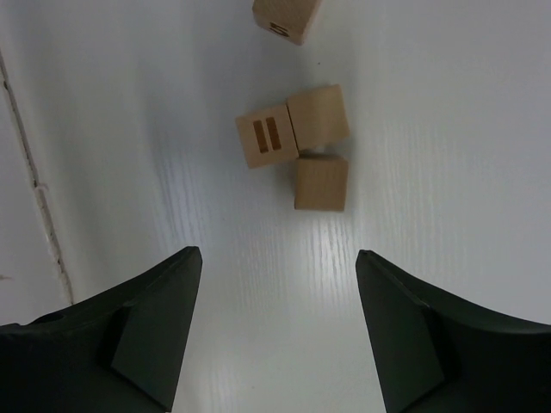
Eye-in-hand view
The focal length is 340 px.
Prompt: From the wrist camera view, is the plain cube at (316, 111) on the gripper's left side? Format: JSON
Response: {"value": false}

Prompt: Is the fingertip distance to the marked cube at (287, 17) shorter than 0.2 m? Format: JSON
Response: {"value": true}

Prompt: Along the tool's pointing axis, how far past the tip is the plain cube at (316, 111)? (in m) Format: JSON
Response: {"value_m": 0.078}

